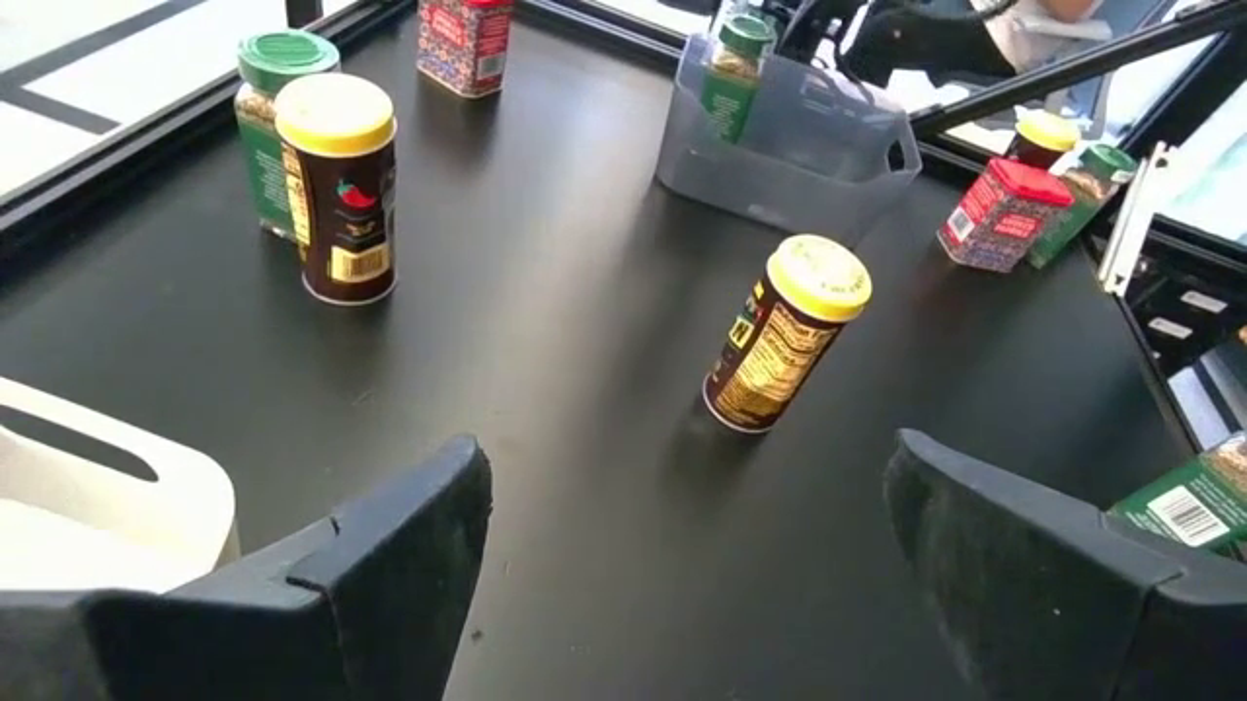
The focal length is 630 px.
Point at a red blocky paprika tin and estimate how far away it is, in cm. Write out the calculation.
Location: (1016, 201)
Edges: (971, 187), (1031, 242)
Size in the image = sqrt((1031 - 971)**2 + (242 - 187)**2) = 81 px
Physical size ~ 8.2 cm
Depth = focal length * physical size / size in the image = 630 * 8.2 / 81 = 63.8 cm
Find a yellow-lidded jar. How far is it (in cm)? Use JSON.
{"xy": [807, 298], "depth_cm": 31.0}
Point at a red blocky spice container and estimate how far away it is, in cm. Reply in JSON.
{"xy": [443, 57], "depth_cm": 59.2}
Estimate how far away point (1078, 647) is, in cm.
6.7
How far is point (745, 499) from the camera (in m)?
0.378
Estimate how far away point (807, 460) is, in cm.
41.1
